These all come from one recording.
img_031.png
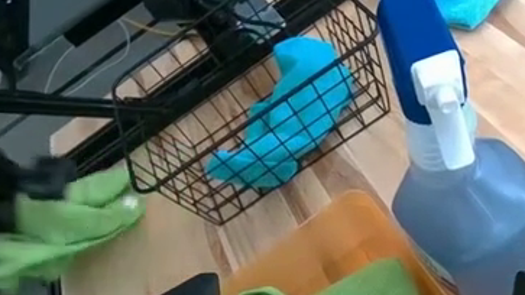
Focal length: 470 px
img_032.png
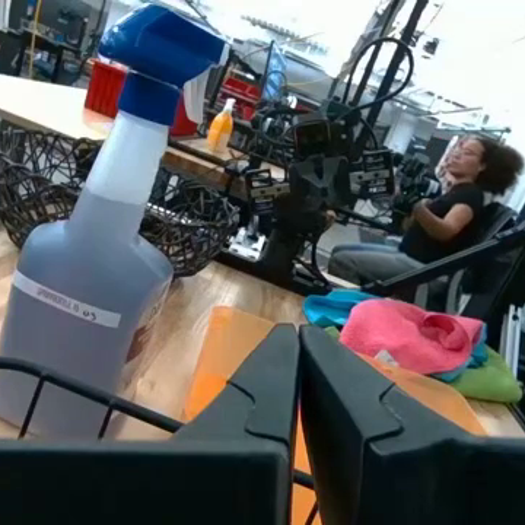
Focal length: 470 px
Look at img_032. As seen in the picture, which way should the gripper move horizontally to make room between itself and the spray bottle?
right
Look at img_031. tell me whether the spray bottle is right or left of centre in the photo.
right
